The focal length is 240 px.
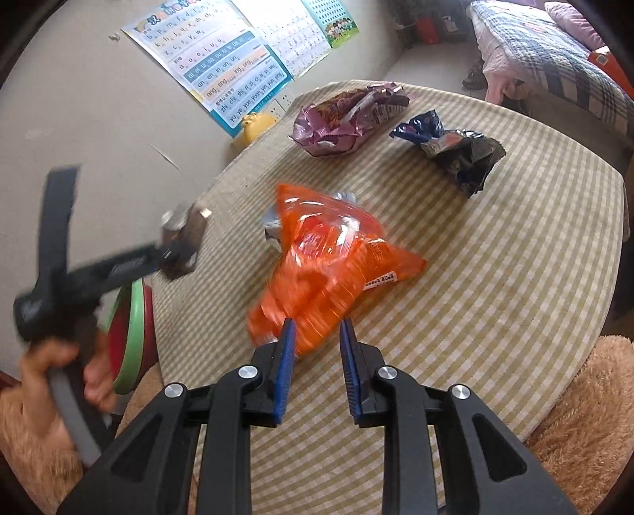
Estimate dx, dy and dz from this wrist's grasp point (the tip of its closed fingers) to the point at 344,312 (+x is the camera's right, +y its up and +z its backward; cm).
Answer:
(1.6, 0.8, -2.2)

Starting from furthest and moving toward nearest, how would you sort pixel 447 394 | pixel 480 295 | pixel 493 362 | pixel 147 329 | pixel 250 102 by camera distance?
1. pixel 250 102
2. pixel 147 329
3. pixel 480 295
4. pixel 493 362
5. pixel 447 394

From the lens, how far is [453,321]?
135 mm

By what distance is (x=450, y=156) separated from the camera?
6.21 inches

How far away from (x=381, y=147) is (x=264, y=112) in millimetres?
689

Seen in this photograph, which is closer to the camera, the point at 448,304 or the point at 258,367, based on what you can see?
the point at 258,367

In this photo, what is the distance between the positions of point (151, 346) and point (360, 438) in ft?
1.12

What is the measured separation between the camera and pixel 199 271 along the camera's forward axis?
11.72 inches

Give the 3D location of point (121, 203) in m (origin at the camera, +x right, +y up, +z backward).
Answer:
(-0.513, 0.166, -0.468)

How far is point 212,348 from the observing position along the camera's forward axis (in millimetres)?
224

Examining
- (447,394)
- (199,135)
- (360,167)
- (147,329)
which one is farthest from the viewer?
(199,135)

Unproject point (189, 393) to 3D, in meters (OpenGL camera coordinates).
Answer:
(-0.044, -0.044, -0.067)

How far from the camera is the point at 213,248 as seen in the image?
0.30m

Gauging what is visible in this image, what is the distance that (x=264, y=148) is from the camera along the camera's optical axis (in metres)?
0.37

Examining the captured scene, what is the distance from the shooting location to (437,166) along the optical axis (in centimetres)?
19.1

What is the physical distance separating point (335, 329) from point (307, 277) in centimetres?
5.4

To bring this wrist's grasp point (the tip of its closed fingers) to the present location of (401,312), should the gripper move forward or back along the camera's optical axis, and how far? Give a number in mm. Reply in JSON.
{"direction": "forward", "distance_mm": 26}

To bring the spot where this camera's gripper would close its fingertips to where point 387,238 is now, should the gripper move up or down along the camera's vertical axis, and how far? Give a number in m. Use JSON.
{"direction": "up", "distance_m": 0.059}

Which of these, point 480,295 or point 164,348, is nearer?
point 480,295

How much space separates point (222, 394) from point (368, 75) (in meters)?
1.62

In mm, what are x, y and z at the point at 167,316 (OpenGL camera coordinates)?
(-215, -70, -296)

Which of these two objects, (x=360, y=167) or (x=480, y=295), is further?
(x=360, y=167)

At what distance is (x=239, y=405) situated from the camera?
0.06 metres

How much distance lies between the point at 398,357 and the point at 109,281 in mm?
190

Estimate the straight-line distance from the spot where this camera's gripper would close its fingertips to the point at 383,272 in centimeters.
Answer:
6.0

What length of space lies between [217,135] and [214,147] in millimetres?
39

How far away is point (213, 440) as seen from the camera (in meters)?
0.05
